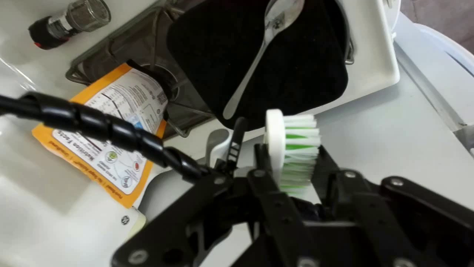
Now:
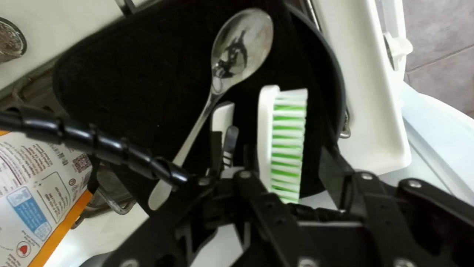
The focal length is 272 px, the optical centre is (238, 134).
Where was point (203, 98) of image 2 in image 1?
[259, 43]
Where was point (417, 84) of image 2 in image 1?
[422, 12]
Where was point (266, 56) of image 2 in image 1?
[299, 12]
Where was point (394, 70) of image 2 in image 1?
[389, 7]
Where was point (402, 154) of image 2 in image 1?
[392, 74]
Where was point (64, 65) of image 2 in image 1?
[174, 28]
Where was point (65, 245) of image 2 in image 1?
hidden
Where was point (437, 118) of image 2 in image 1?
[425, 45]
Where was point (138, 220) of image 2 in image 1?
[194, 143]
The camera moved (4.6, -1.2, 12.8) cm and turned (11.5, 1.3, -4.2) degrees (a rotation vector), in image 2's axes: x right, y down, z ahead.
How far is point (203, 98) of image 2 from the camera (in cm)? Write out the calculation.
In image 1: (259, 43)
Lens distortion: small
Corrected for the turn = (259, 43) rotated by (-11.5, -1.3, 4.2) degrees = (256, 102)
Shift in x = 256 - 203 = 53 px
Pixels from centre = 256 - 238 = 18 px
Depth = (focal length * move right - pixels from centre * move ahead) / shift = (272 * 4.6 - 18 * 12.8) / 53 = (1251.2 - 230.4) / 53 = 1020.8 / 53 = 19.3 cm
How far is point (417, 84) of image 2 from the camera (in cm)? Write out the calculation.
In image 1: (422, 12)
Lens distortion: small
Corrected for the turn = (422, 12) rotated by (-11.5, -1.3, 4.2) degrees = (408, 86)
Shift in x = 408 - 417 = -9 px, too small to triangulate
Depth by eye ≈ 112.3 cm
